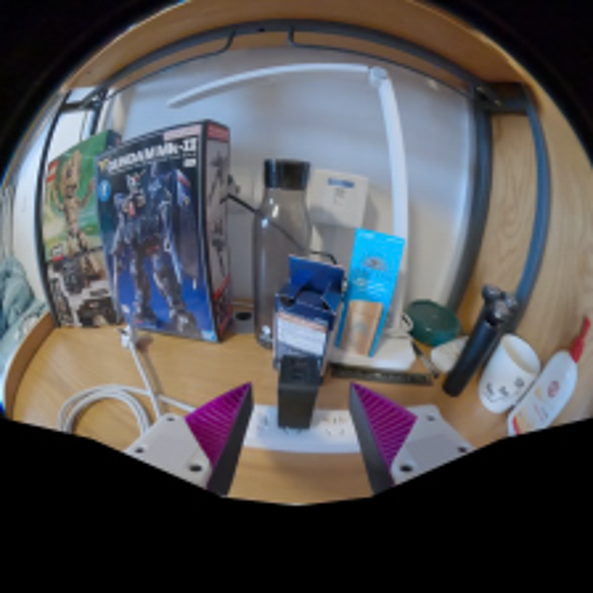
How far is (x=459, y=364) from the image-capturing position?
0.24 metres

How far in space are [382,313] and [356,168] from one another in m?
0.26

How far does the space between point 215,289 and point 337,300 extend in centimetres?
16.3

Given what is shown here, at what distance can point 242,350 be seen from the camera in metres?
0.33

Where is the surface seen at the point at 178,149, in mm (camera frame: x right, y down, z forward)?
(-128, -158, 188)

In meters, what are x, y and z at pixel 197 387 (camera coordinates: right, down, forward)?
(-0.124, 0.115, 0.253)

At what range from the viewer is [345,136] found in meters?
0.33

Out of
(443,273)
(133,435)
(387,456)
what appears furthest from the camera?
(443,273)

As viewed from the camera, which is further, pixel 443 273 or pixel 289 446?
pixel 443 273

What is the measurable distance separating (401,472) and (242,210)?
414mm

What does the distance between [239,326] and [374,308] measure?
8.65 inches

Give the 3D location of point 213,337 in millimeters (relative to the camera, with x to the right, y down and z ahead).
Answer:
(-124, 62, 323)

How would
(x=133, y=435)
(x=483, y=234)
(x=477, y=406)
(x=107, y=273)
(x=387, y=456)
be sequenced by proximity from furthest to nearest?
(x=483, y=234) > (x=107, y=273) > (x=477, y=406) > (x=133, y=435) > (x=387, y=456)

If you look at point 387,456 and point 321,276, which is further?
point 321,276

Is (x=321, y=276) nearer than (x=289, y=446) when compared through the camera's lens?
No

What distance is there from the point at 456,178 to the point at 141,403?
2.132ft

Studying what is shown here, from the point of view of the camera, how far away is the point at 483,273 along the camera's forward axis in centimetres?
35.4

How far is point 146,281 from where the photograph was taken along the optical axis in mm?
276

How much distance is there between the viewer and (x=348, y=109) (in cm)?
30.1

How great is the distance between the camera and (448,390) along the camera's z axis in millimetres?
254

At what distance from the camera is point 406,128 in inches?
12.09

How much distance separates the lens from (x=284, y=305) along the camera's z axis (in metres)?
0.24

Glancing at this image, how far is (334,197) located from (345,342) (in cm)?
21.7
